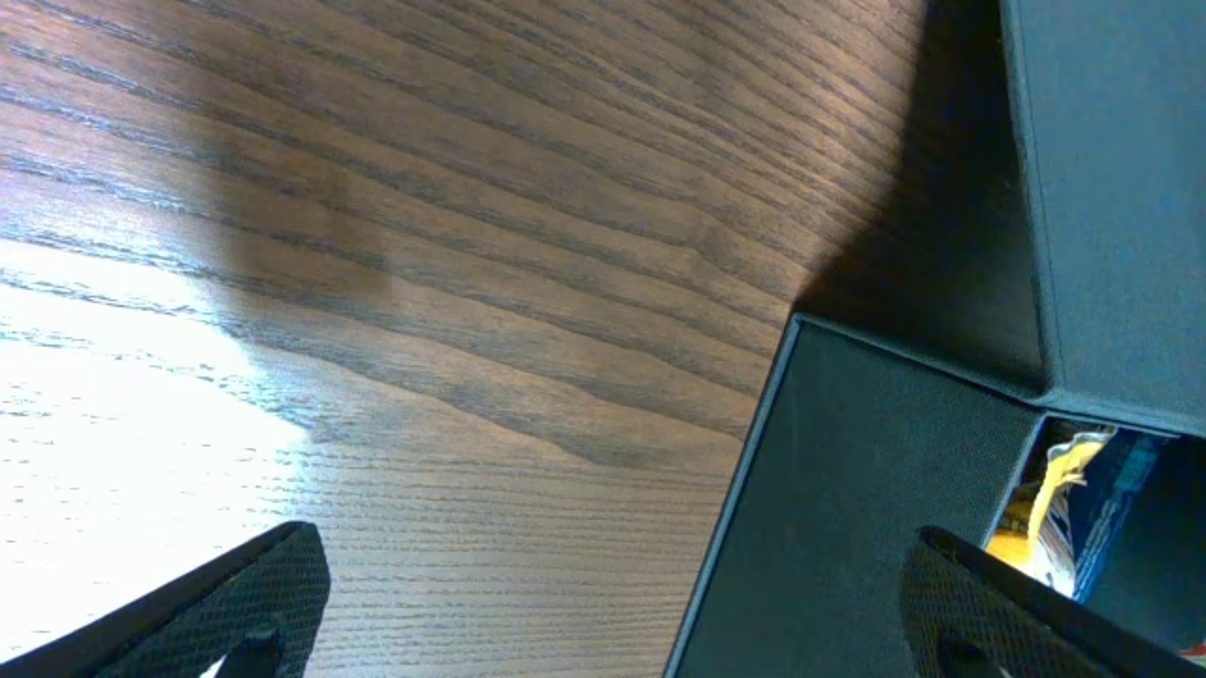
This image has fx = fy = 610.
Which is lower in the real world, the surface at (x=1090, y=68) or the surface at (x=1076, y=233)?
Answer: The surface at (x=1090, y=68)
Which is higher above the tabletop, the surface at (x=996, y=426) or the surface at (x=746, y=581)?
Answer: The surface at (x=996, y=426)
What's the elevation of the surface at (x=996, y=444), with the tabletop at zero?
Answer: About 3.0 inches
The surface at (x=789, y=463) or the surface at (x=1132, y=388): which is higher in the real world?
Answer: The surface at (x=1132, y=388)
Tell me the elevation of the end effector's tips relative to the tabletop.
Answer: About 3.2 inches
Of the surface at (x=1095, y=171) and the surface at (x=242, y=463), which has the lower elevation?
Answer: The surface at (x=242, y=463)
